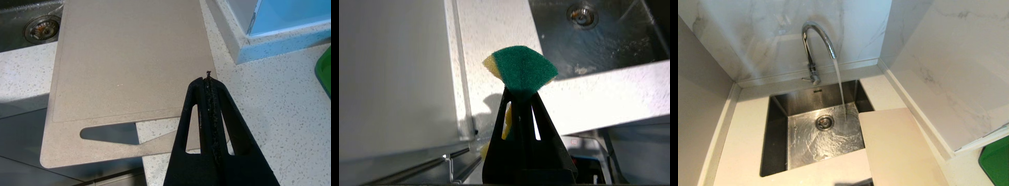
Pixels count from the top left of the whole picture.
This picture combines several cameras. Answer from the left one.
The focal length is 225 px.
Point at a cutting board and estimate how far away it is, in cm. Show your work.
Location: (128, 46)
Endpoints: (52, 73), (212, 59)
Span in the image = √((212 - 52)² + (73 - 59)²) = 161 px
Real span ≈ 25.1 cm
Depth = focal length · real span / span in the image = 225 · 25.1 / 161 = 35.1 cm
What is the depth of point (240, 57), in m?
0.331
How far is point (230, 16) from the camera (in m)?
0.329
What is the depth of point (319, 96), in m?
0.317
